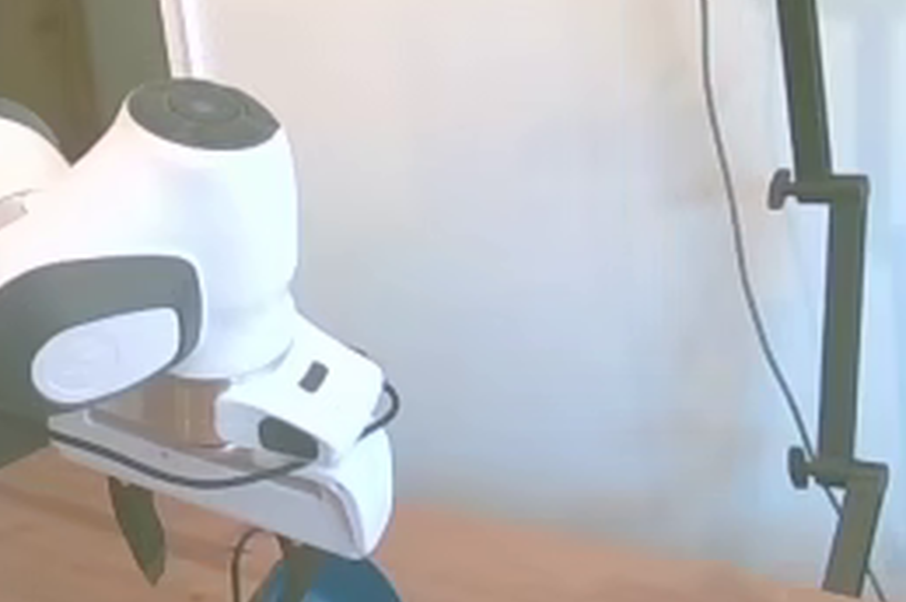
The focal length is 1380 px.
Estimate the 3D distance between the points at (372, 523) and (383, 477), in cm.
2.4
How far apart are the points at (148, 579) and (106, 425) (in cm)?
13.0
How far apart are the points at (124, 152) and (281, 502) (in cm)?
22.8
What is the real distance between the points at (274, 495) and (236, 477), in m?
0.023
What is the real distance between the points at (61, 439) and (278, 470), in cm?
13.7
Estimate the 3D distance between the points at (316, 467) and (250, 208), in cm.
15.0
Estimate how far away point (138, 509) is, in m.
0.805
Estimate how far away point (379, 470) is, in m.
0.717
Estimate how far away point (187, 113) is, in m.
0.613
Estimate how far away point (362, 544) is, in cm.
72.5
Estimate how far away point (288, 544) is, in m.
0.765
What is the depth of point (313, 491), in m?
0.723
